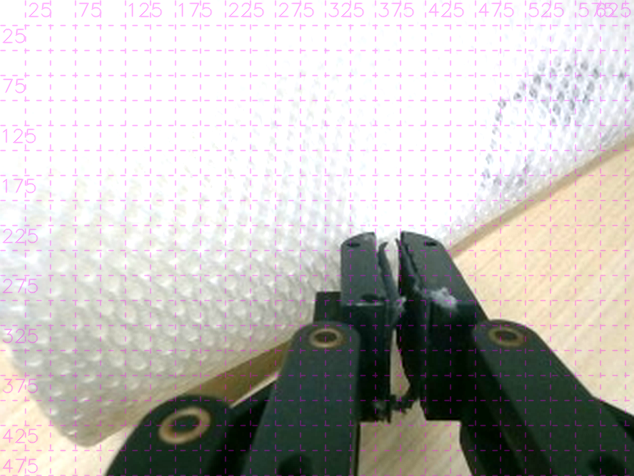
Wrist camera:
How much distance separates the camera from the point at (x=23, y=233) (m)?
0.10 m
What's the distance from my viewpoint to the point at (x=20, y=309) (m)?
0.10 m
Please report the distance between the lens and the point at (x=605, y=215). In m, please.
0.13 m
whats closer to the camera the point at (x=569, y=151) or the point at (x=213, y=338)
The point at (x=213, y=338)
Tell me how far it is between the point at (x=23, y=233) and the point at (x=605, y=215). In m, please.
0.16 m
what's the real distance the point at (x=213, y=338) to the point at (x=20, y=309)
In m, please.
0.04 m
